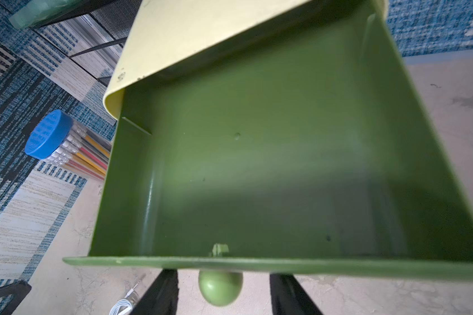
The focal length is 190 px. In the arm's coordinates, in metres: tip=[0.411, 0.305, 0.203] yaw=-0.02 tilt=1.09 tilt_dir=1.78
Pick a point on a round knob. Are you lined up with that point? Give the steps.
Round knob: at (220, 288)
Spot straight below the gripper: (225, 274)
Offset right in the picture: about -0.005 m
Offset up in the picture: about -0.005 m
Picture right, in the arm's axes = (cos(yaw), sin(yaw)) = (cos(-0.02), sin(-0.02)) = (1.000, -0.020)
Picture up, in the arm's axes = (-sin(yaw), cos(yaw)) = (0.020, 1.000)
Move = offset right * picture right + offset up * picture up = -0.005 * (1.000, -0.020) + (-0.005) * (0.020, 1.000) = (-0.005, -0.005) m
Goal = tip + move = (0.411, 0.305) + (-0.005, -0.005) = (0.406, 0.300) m
Length of the move = sqrt((-0.005)^2 + (-0.005)^2) = 0.007 m
Lined up (within 0.02 m)? 0.007 < 0.02, so yes
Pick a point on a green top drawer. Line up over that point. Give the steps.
Green top drawer: at (279, 160)
Spot straight below the gripper: (225, 274)
Offset right in the picture: about 0.034 m
Offset up in the picture: about 0.064 m
Picture right, in the arm's axes = (cos(yaw), sin(yaw)) = (cos(-0.02), sin(-0.02)) = (1.000, -0.020)
Picture up, in the arm's axes = (-sin(yaw), cos(yaw)) = (0.020, 1.000)
Move = offset right * picture right + offset up * picture up = 0.034 * (1.000, -0.020) + 0.064 * (0.020, 1.000) = (0.035, 0.063) m
Goal = tip + move = (0.411, 0.305) + (0.035, 0.063) = (0.446, 0.368) m
Length of the move = sqrt(0.035^2 + 0.063^2) = 0.072 m
Lined up before moving (within 0.02 m)? 0.072 >= 0.02, so no
